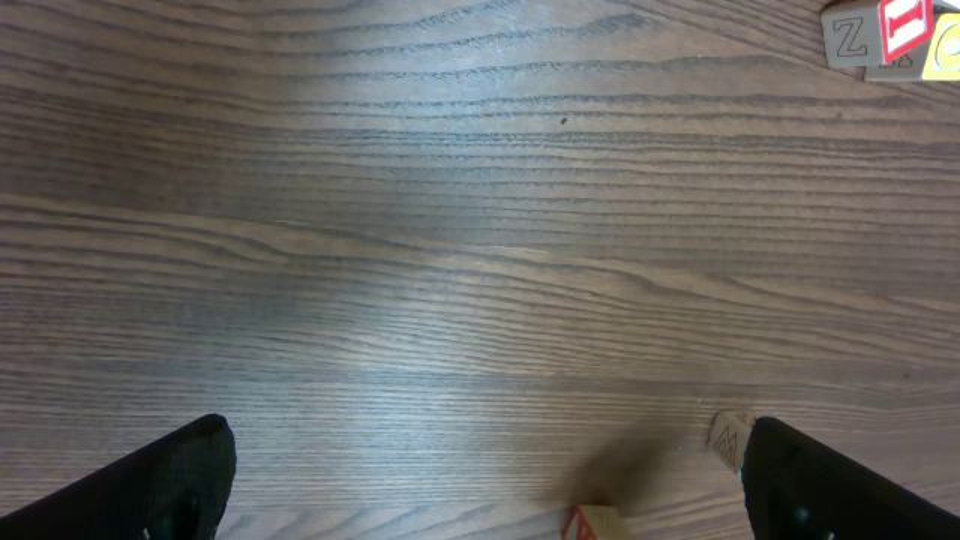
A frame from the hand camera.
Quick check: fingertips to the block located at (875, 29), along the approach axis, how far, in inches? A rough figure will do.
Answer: 7in
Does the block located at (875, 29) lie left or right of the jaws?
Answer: right
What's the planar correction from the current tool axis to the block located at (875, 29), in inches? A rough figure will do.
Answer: right 7in; up 3in
